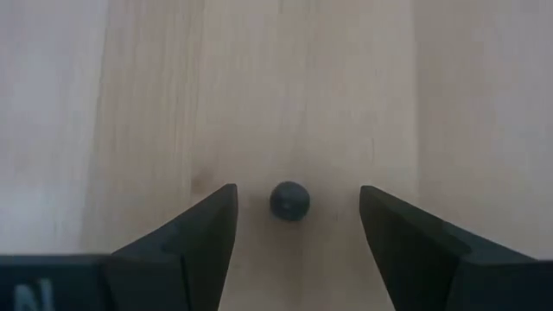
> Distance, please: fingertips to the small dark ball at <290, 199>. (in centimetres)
0.8 cm
